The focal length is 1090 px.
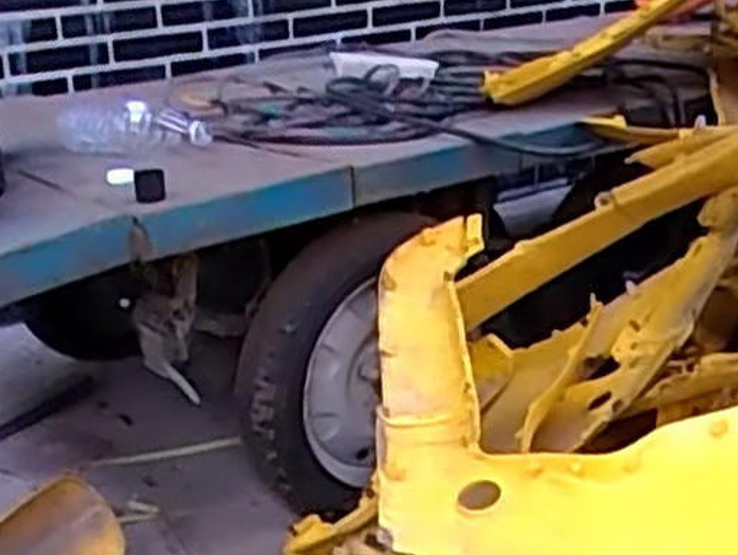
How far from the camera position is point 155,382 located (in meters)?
2.02

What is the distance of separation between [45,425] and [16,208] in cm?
82.8

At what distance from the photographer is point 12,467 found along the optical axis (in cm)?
189.2

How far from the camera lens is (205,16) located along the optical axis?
2.49 meters

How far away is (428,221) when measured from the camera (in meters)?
1.53

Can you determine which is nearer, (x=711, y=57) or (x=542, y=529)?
(x=542, y=529)

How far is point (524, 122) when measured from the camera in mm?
1573

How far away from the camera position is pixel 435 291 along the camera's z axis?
1.42 m

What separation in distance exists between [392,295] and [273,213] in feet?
0.83

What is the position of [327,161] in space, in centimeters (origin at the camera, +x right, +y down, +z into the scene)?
(-5.3, -14.6, 136.8)

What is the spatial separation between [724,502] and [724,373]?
324 mm

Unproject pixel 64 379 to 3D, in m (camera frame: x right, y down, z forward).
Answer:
(-0.610, 0.204, 2.167)

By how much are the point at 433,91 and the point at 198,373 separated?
0.55m

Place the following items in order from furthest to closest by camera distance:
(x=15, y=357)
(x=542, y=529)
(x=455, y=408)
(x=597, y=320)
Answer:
(x=15, y=357) > (x=597, y=320) > (x=455, y=408) > (x=542, y=529)

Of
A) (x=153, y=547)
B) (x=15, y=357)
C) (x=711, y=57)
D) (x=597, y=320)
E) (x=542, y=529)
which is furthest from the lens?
(x=15, y=357)

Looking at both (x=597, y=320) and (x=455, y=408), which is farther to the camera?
(x=597, y=320)

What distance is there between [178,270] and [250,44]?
3.873ft

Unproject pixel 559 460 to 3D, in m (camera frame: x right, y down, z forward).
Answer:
(0.186, 0.178, 1.085)

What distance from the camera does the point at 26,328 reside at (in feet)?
7.35

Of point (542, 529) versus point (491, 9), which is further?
point (491, 9)

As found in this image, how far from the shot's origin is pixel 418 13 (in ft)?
8.57

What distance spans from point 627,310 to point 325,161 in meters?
0.48

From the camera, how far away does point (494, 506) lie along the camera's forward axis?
1.09 metres
